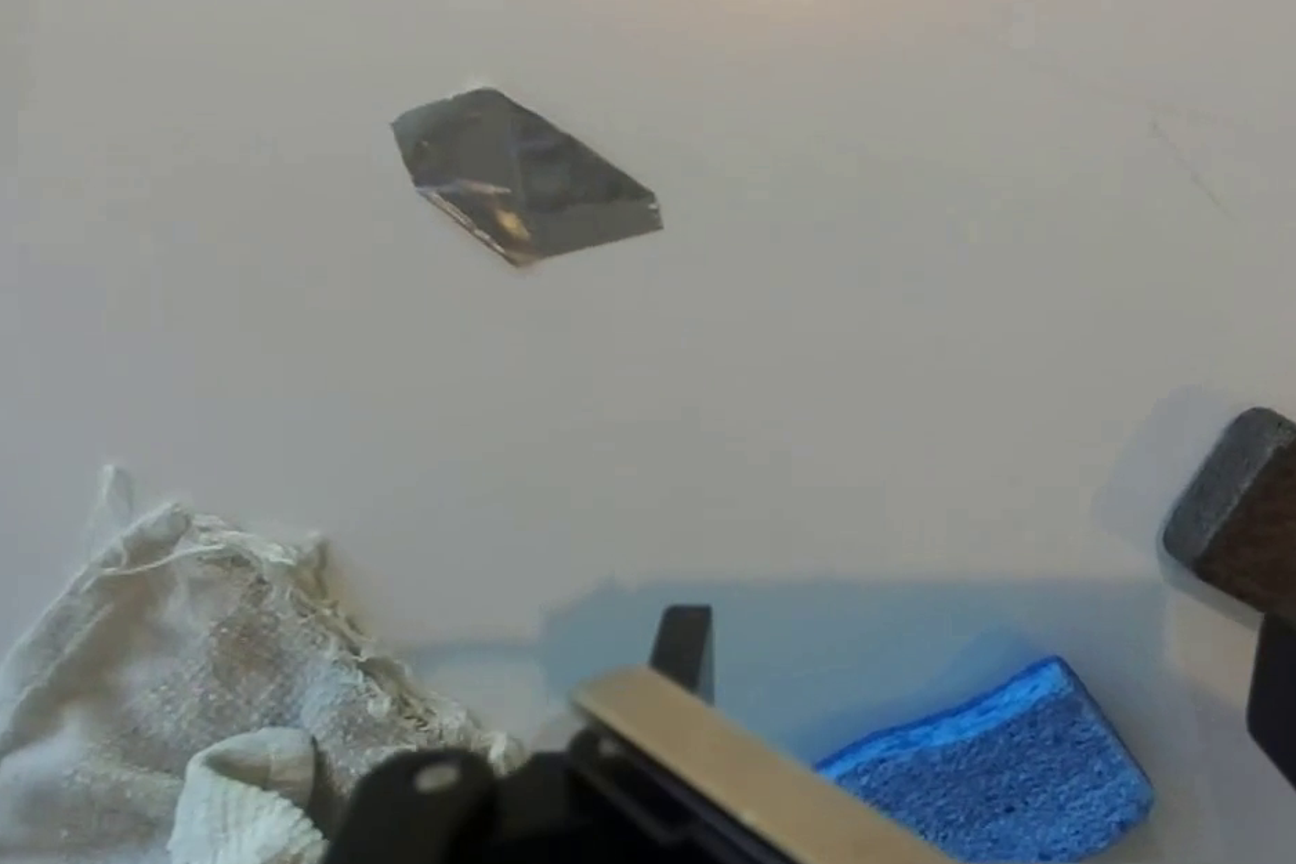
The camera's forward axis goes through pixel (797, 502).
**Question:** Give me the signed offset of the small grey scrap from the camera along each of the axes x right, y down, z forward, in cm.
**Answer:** (-7.7, -9.1, 28.6)

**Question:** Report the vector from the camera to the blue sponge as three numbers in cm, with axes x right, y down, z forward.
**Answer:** (6.9, 8.7, 32.4)

